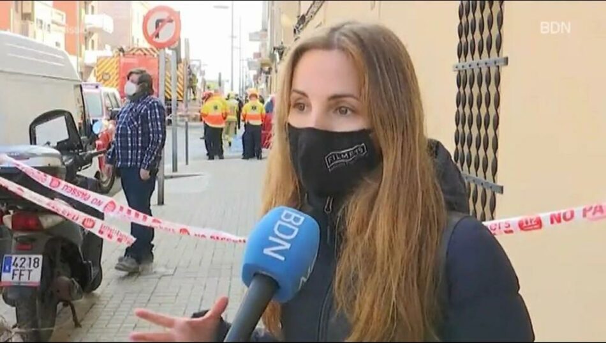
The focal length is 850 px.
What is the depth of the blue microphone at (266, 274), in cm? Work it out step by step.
Edge pixels: (278, 207), (246, 341)
Actual size across the line of sight ≈ 23.0 cm
Apparent size = √((278 - 246)² + (341 - 207)²) = 138 px
Depth = focal length · actual size / apparent size = 850 · 23.0 / 138 = 141.7 cm
